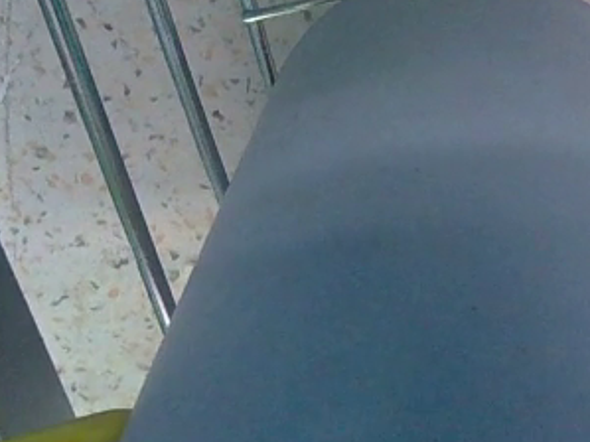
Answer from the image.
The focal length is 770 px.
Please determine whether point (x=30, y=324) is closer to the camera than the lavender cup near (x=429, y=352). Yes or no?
no
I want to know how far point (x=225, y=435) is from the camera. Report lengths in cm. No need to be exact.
7 centimeters
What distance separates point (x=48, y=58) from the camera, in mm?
209 millimeters
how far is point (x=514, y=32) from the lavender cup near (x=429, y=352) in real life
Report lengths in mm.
68 millimeters
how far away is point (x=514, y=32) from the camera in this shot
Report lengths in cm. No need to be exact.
12 centimeters
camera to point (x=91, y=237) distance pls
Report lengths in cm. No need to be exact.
23 centimeters
